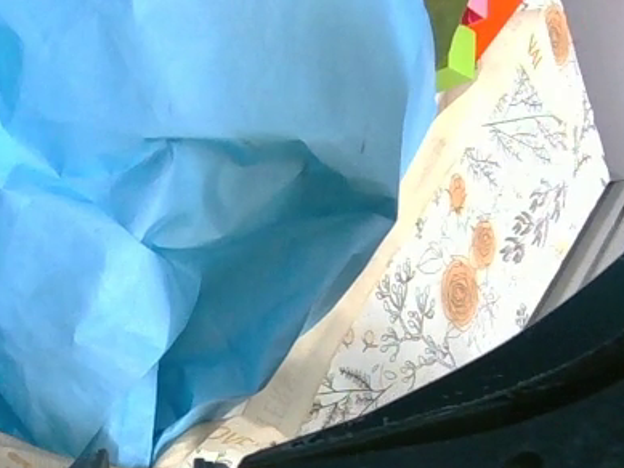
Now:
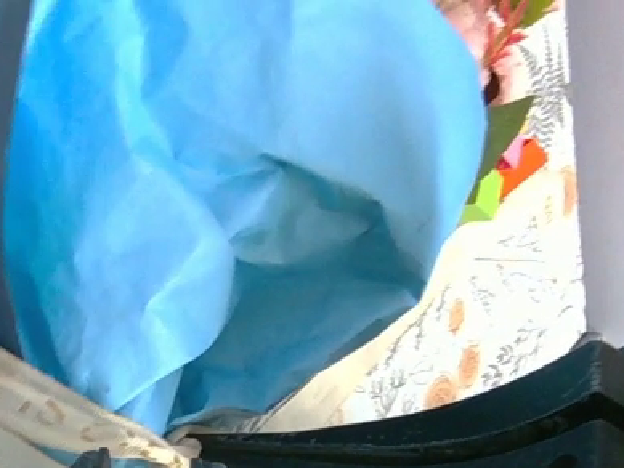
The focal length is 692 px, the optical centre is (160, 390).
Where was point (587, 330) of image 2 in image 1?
[611, 178]
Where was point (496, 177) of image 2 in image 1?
[466, 32]
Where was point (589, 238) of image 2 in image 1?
[594, 78]
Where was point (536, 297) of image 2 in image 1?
[545, 155]
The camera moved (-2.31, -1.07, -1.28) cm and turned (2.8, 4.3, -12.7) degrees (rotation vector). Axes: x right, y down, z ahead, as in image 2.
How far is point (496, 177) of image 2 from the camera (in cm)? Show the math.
Same point in image 1: (466, 32)
Lens distortion: small
With the camera's turn undone = (466, 32) rotated by (-2.8, -4.3, 12.7) degrees = (463, 150)
Disparity in x = 463 - 496 = -33 px
Pixels from centre = 463 - 160 = 303 px
Depth = (focal length · move right - pixels from centre · move ahead) / disparity = (692 · (-2.31) - 303 · (-1.28)) / (-33) = (-1598.52 - (-387.84)) / (-33) = -1210.68 / (-33) = 36.7 cm
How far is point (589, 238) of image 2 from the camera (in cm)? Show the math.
Same point in image 1: (594, 78)
Lens distortion: too large to triangulate
Depth ≈ 55.3 cm
